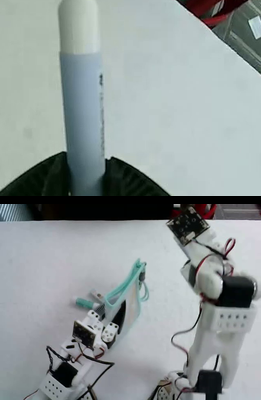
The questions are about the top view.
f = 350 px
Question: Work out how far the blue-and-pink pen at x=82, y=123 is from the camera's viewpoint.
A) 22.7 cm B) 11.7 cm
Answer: B

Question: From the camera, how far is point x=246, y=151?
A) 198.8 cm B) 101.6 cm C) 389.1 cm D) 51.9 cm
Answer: D

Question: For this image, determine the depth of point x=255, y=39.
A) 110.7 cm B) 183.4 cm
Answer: B

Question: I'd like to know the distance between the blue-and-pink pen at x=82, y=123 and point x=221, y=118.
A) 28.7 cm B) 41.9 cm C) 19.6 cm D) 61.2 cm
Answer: B

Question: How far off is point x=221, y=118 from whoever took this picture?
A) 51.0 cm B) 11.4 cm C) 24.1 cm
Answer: A

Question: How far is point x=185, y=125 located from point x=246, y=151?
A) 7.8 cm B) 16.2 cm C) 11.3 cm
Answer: C

